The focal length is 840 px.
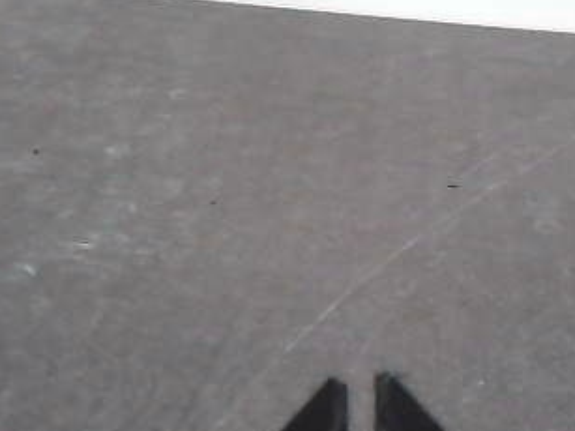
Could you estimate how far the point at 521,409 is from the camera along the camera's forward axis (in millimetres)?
315

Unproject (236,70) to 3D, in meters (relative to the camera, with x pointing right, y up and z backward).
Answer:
(-0.034, 0.100, -0.585)

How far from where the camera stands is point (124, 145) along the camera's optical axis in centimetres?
48.0

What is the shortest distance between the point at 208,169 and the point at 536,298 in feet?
0.61

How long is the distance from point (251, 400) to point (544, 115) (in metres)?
0.33

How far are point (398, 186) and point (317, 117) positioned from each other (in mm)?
94

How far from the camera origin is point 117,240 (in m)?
0.40

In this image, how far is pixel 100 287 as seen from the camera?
0.37 m

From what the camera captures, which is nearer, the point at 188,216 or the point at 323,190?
the point at 188,216

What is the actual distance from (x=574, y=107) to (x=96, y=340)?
375 millimetres

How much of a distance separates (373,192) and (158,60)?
0.704ft

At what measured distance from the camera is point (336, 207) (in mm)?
434

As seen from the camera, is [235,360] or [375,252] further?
[375,252]

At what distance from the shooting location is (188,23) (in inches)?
25.93

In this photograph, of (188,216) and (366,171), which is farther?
(366,171)

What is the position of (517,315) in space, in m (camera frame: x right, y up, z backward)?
(0.101, -0.044, -0.364)

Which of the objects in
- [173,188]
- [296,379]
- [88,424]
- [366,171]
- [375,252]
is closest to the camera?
[88,424]

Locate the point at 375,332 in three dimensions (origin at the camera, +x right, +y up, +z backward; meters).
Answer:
(0.036, -0.049, -0.350)

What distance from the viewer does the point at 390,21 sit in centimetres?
69.7

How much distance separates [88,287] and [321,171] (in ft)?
0.50

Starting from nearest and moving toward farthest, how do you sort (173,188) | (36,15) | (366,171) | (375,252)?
(375,252)
(173,188)
(366,171)
(36,15)

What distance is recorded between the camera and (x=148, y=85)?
552mm

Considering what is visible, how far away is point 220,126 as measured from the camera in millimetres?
506
